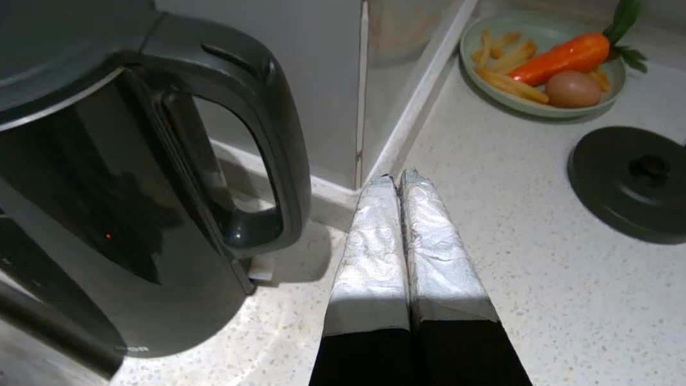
**How much distance lies between the point at (219, 9) and the point at (269, 354), point to point in inches? Tell me briefly.**
Straight line: 9.5 inches.

**I'd like to know which is nearer the camera: the point at (269, 354) or the point at (461, 72). Answer in a sentence.**
Pretty sure it's the point at (269, 354).

**Is it the point at (602, 171) or the point at (537, 291) that's closer to the camera? Answer in a sentence.**
The closer one is the point at (537, 291).

**Find the depth of the point at (219, 9). (Unit: inches) Answer in a sentence.**
It's roughly 10.3 inches from the lens.

**From where this photo was taken, how far away is the point at (260, 308) in inches? Tell me briefly.**
Looks like 13.2 inches.

**Range to the point at (616, 251) in inches? Tell me briefly.**
About 14.4 inches from the camera.

